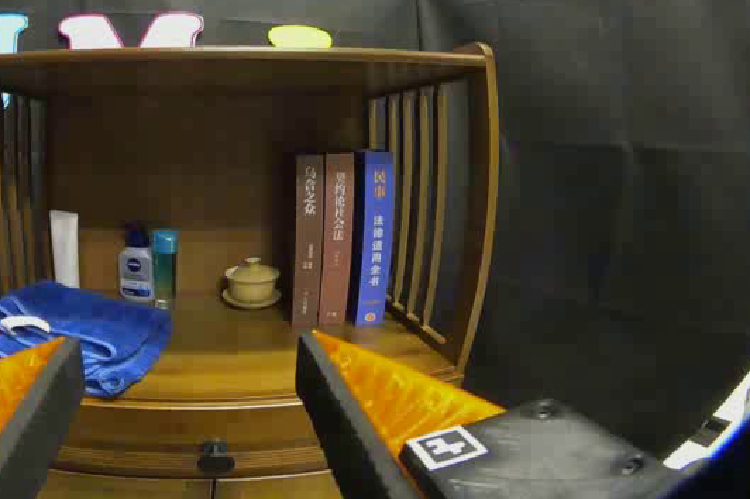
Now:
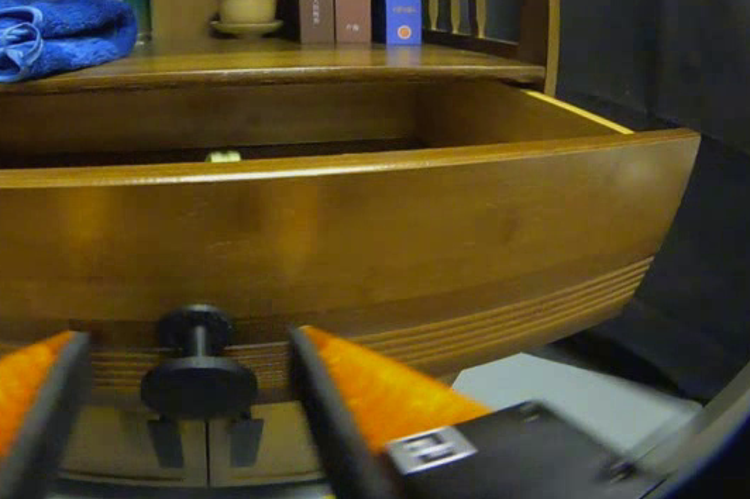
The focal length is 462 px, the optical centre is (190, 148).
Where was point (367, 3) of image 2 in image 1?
[344, 296]
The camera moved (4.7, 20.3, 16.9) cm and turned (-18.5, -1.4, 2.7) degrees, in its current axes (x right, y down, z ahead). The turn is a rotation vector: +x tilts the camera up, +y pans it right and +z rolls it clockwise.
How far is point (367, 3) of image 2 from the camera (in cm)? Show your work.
In image 1: (344, 296)
Lens distortion: too large to triangulate
Estimated depth ≈ 43.4 cm
